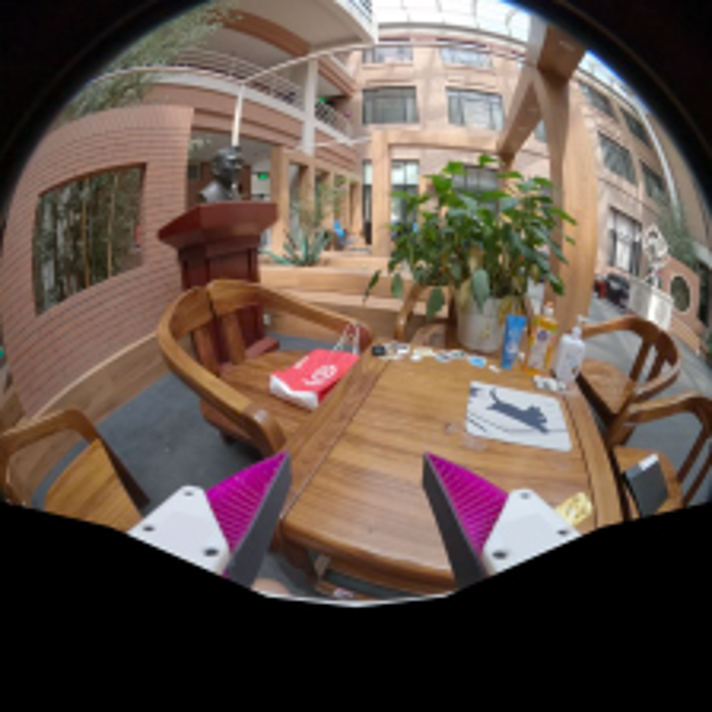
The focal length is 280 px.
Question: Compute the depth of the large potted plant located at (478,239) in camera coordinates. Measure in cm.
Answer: 99.6 centimeters.

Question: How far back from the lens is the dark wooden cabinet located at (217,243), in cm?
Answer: 135.2 centimeters.

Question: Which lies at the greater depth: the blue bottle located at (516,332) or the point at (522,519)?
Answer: The blue bottle located at (516,332).

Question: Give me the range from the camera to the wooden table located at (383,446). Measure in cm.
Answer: 49.0 centimeters.

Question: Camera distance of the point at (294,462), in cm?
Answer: 44.9 centimeters.

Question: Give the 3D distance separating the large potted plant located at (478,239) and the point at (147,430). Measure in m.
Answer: 1.934 meters.

